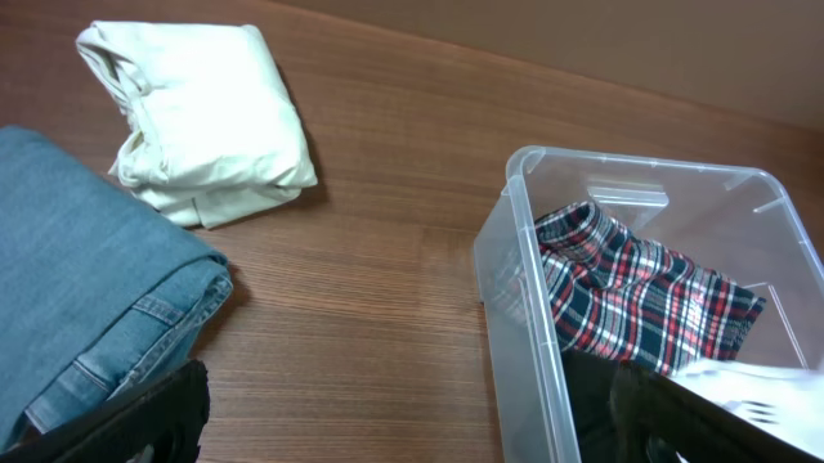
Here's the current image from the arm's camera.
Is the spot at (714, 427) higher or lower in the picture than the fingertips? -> Lower
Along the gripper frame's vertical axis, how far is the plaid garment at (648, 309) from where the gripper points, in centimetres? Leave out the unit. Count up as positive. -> -15.6
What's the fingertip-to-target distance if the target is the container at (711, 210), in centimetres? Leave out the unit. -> 44.9
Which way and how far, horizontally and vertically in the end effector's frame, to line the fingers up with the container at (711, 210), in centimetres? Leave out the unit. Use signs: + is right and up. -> (30.3, -9.3)
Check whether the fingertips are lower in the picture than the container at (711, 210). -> Yes
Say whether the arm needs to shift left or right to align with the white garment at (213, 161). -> left
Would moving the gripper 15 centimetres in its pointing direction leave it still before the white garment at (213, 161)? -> Yes
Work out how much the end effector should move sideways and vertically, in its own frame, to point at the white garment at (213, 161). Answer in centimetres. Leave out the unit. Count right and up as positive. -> (-16.1, -2.4)
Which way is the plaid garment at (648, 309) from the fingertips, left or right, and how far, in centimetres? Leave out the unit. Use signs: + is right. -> 21.3
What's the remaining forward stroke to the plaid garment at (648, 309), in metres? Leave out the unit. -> 0.238
